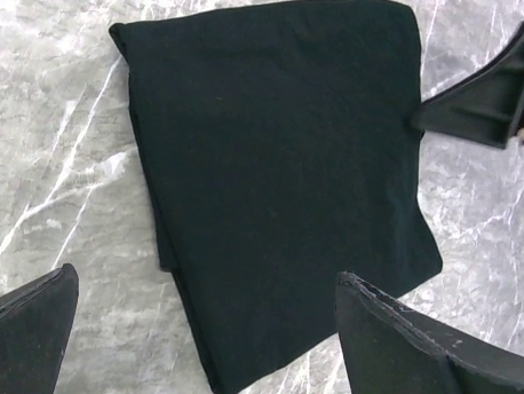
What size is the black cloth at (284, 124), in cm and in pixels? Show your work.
Real span ≈ 26.6 cm
Endpoints: (259, 6), (329, 334)
Span in pixels = √((329 − 259)² + (334 − 6)²) = 335 px
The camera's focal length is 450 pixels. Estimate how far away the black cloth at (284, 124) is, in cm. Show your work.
Distance = focal length × real span ÷ span in pixels = 450 × 26.6 ÷ 335 = 35.7 cm
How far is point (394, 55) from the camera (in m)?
0.405
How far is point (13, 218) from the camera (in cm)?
25.7
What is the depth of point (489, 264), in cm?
54.8
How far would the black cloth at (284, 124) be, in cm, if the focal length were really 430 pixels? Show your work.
Distance = focal length × real span ÷ span in pixels = 430 × 26.6 ÷ 335 = 34.1 cm
